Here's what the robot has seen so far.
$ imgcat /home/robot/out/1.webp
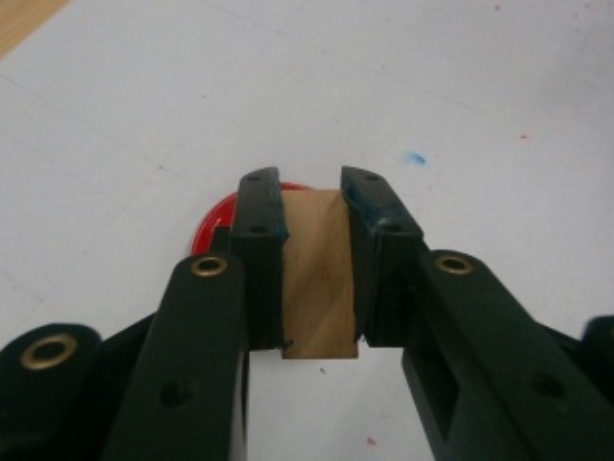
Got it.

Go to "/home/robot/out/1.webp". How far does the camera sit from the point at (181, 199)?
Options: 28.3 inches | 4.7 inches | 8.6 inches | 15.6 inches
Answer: 8.6 inches
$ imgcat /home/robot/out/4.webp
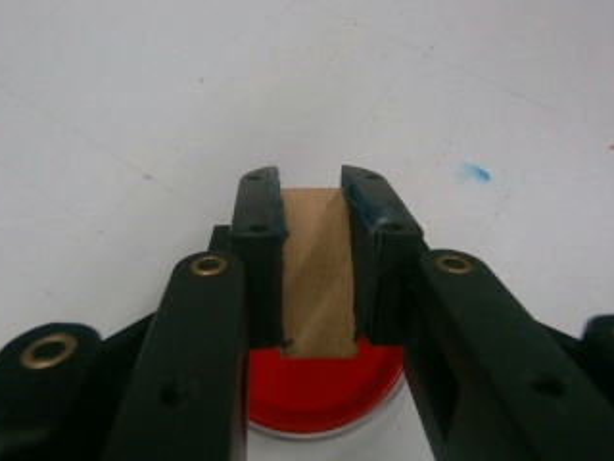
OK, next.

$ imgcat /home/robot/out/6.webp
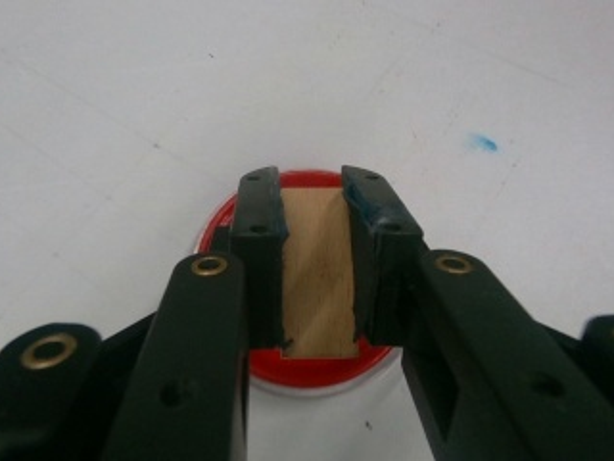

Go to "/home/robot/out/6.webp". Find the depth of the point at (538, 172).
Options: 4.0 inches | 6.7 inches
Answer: 6.7 inches
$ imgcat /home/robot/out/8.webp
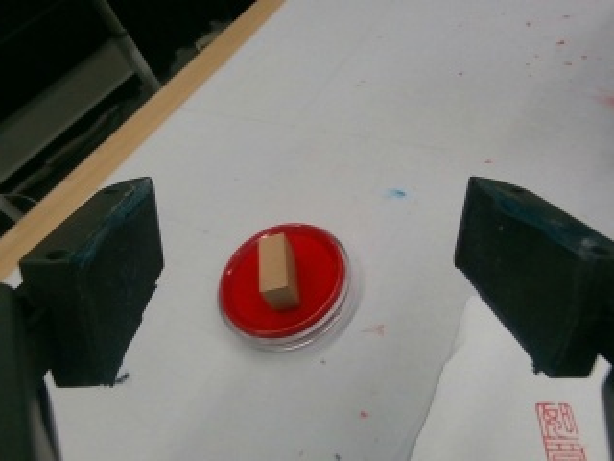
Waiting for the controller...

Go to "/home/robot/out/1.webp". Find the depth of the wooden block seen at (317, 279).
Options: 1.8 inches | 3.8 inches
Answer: 3.8 inches
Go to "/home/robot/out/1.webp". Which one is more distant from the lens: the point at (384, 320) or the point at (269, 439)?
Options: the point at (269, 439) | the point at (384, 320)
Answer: the point at (269, 439)
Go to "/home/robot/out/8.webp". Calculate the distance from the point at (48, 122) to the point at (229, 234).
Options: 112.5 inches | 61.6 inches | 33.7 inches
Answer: 61.6 inches
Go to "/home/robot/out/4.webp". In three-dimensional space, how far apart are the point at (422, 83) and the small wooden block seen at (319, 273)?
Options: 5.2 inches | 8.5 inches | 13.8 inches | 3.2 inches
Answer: 5.2 inches
